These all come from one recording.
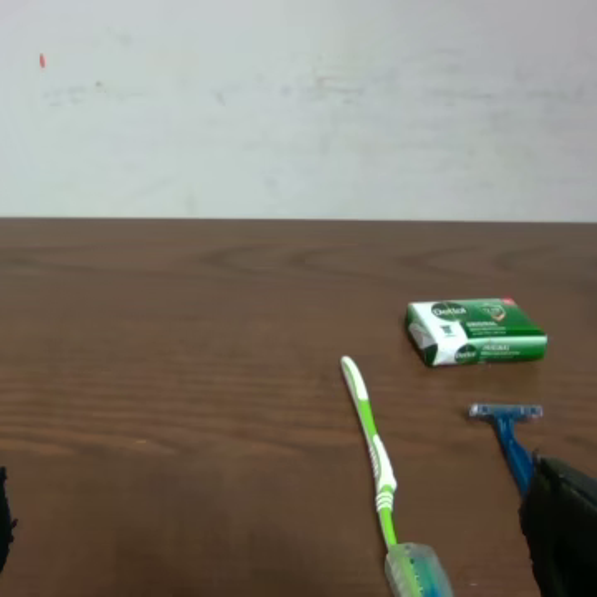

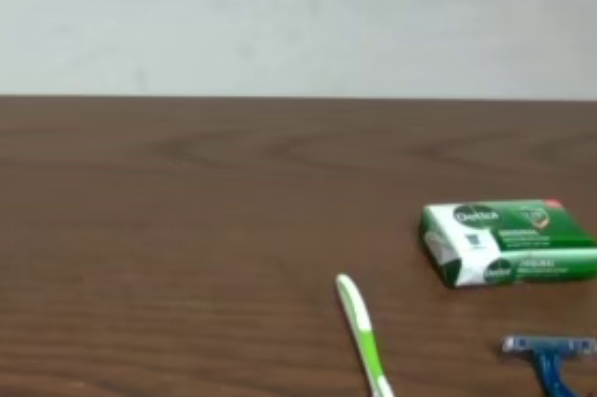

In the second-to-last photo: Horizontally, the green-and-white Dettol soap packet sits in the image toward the right.
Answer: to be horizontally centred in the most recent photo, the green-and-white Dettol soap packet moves left.
